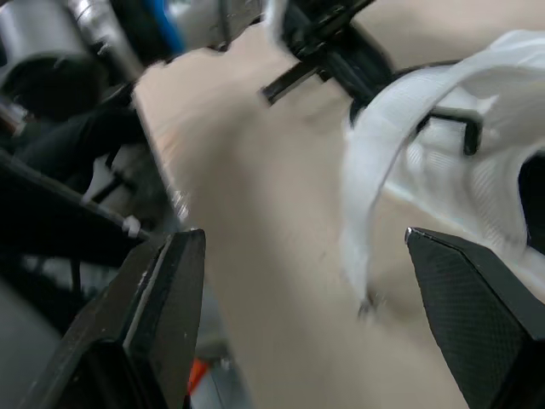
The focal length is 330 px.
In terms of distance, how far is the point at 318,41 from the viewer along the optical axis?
0.228m

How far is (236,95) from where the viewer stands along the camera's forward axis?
0.331 meters

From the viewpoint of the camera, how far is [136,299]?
0.062 metres

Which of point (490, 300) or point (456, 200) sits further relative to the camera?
point (456, 200)

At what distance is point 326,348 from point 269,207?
100mm

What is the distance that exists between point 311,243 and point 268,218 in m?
0.038

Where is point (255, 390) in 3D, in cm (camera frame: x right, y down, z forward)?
(-0.9, 9.0, 16.1)

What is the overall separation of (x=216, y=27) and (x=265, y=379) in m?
0.249

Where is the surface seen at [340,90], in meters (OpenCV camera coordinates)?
(0.055, -0.093, 0.270)

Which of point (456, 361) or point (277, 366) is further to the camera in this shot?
point (277, 366)

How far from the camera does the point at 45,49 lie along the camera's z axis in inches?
8.88

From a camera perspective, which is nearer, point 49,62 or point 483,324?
point 483,324

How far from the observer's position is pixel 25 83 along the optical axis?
0.231m

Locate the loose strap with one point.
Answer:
(367,222)

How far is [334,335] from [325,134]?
0.145 m

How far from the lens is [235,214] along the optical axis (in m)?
0.236

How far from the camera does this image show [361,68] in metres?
0.216

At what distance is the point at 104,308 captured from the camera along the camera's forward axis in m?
0.060
